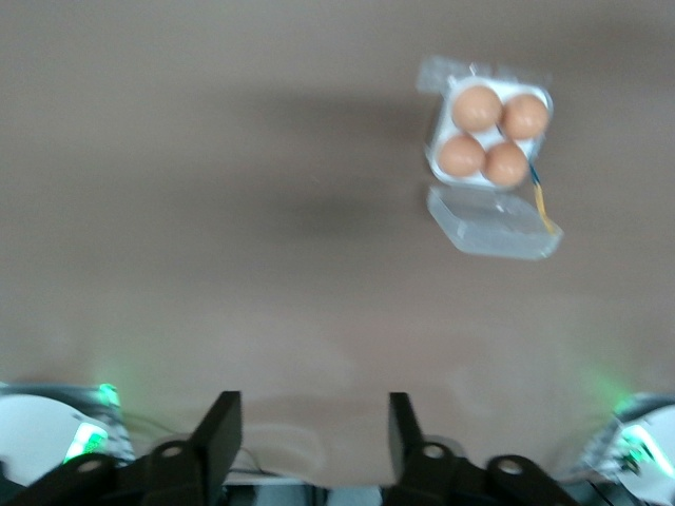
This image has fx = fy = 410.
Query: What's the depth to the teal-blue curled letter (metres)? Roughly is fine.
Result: Not found.
